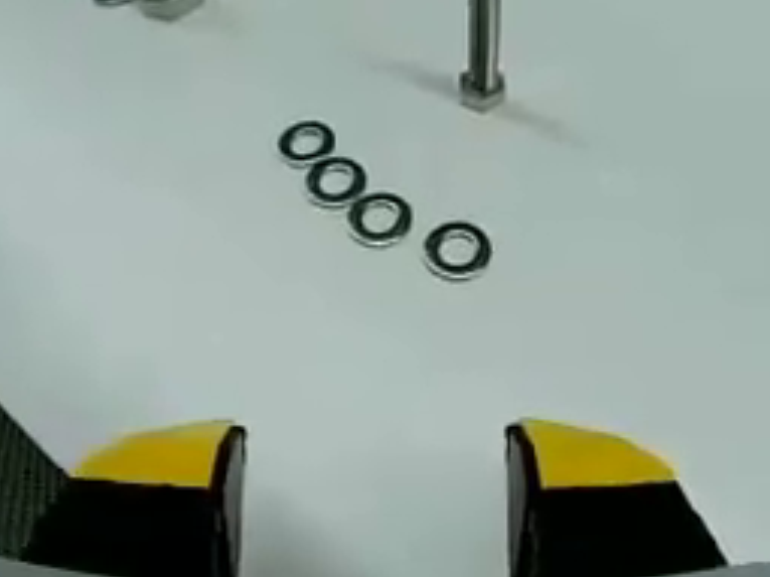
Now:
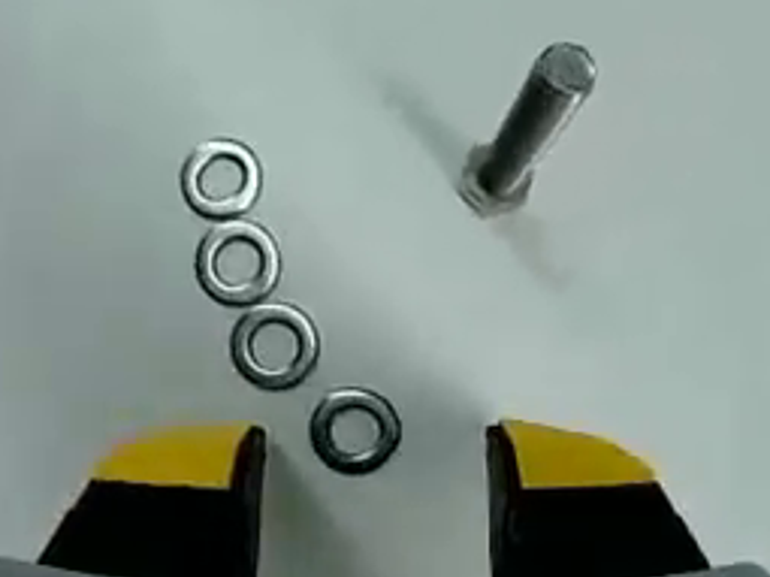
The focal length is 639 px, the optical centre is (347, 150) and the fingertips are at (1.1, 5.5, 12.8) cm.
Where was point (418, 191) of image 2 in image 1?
[433, 112]
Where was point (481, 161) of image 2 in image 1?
[467, 79]
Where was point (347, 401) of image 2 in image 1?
[447, 225]
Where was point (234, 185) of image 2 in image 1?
[314, 142]
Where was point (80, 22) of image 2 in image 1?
[167, 97]
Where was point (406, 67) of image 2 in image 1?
[399, 54]
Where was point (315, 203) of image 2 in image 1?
[372, 135]
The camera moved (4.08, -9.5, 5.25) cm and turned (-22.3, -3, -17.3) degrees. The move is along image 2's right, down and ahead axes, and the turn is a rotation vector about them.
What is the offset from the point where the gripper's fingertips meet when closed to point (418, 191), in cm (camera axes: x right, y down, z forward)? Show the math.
Match in image 1: (433, 112)
Lens distortion: small
With the camera's turn undone = (433, 112) rotated by (22.3, 3, 17.3) degrees = (526, -117)
Parallax in y = -117 - 191 = -308 px
Pixels from centre = -117 - 150 = -267 px
Depth = (focal length * move down - pixels from centre * move ahead) / parallax = (639 * (-9.5) - (-267) * 5.25) / (-308) = (-6070.5 - (-1401.75)) / (-308) = -4668.75 / (-308) = 15.2 cm
Right of the camera = (x - centre x) * depth / focal length = (418 - 347) * 15.2 / 639 = 1.7 cm
Down from the camera = (y - centre y) * depth / focal length = (191 - 150) * 15.2 / 639 = 1.0 cm
From the fingertips = (right, down, depth) - fingertips = (1.7, 1.0, 15.2) - (1.1, 5.5, 12.8) = (0.6, -4.5, 2.4) cm
Between the fingers? no
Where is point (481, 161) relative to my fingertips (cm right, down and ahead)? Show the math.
Match in image 1: (467, 79)
Lens distortion: small
With the camera's turn undone = (467, 79) rotated by (22.3, 3, 17.3) degrees = (577, -145)
Parallax in y = -145 - 161 = -306 px
Pixels from centre = -145 - 150 = -295 px
Depth = (focal length * move down - pixels from centre * move ahead) / parallax = (639 * (-9.5) - (-295) * 5.25) / (-306) = (-6070.5 - (-1548.75)) / (-306) = -4521.75 / (-306) = 14.8 cm
Right of the camera = (x - centre x) * depth / focal length = (481 - 347) * 14.8 / 639 = 3.1 cm
Down from the camera = (y - centre y) * depth / focal length = (161 - 150) * 14.8 / 639 = 0.3 cm
From the fingertips = (right, down, depth) - fingertips = (3.1, 0.3, 14.8) - (1.1, 5.5, 12.8) = (2.0, -5.2, 2.0) cm
Between the fingers? no
